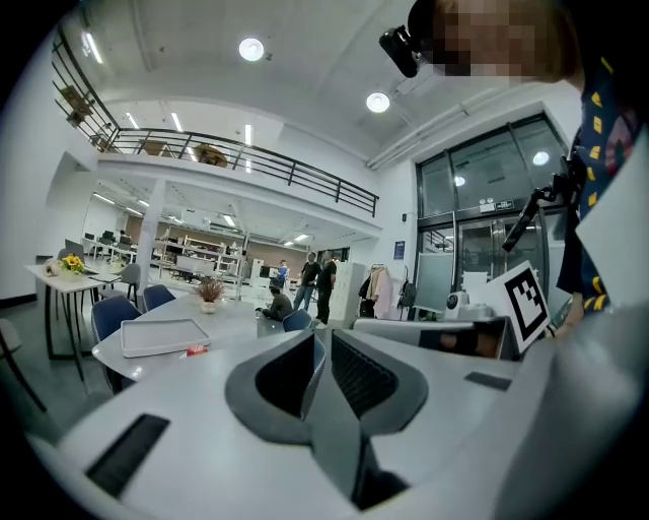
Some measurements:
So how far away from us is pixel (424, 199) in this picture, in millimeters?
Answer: 3288mm.
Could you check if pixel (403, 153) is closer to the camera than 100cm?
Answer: No.
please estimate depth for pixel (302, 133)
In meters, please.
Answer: Pixel (302, 133) sits about 3.490m away.
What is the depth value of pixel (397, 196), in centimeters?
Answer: Around 367.2cm.
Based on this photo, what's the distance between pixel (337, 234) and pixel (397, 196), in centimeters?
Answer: Around 219.3cm, point to point.
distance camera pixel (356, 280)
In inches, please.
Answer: That's 168.7in.
